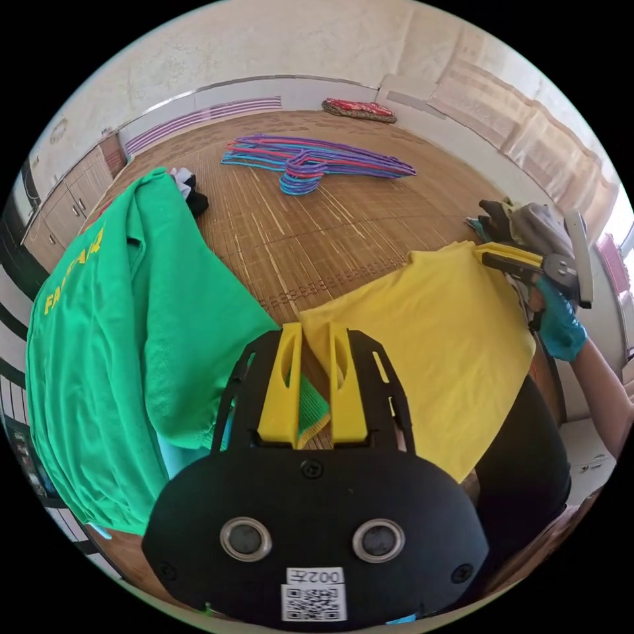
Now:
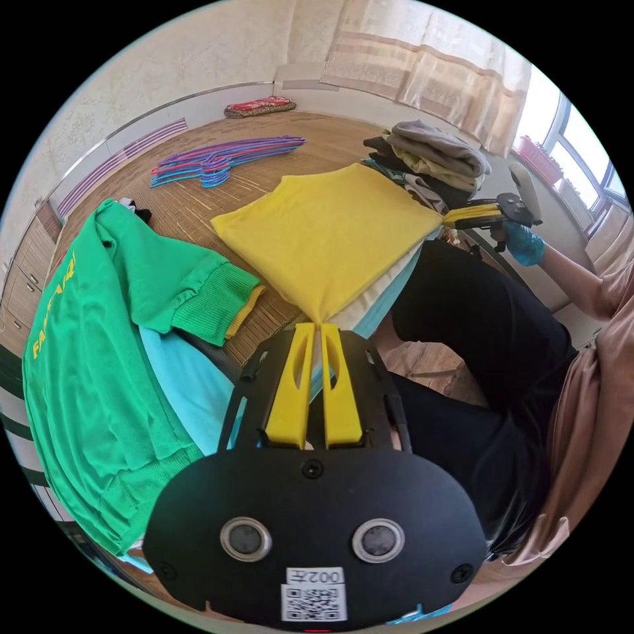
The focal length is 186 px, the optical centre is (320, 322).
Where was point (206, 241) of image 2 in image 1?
[266, 291]
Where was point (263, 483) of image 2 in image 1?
on the gripper
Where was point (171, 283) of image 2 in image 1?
[204, 366]
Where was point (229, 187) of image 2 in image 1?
[314, 205]
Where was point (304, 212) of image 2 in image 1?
[405, 296]
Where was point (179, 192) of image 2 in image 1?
[250, 185]
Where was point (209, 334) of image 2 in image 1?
hidden
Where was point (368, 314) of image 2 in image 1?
hidden
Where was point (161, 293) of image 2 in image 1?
[188, 384]
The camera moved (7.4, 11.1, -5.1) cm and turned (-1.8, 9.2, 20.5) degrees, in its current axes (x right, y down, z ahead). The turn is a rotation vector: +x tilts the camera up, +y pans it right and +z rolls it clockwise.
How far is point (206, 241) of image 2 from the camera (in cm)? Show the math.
Same point in image 1: (266, 291)
Lens distortion: too large to triangulate
Depth ≈ 23.7 cm
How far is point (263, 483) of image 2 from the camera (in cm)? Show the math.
Same point in image 1: it moves with the camera, so can't triangulate
Depth ≈ 4.1 cm
